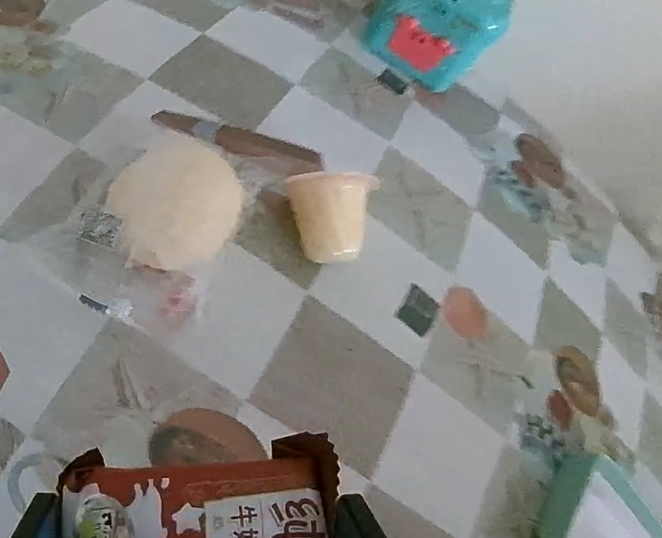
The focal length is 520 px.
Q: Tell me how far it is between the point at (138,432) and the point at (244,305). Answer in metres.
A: 0.072 m.
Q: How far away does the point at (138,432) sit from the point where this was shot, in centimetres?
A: 17.9 cm.
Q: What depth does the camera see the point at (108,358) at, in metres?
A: 0.187 m.
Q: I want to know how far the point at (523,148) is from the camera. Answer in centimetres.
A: 38.2 cm.
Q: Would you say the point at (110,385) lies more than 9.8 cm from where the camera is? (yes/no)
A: Yes.
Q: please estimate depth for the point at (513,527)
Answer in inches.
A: 9.4 in.
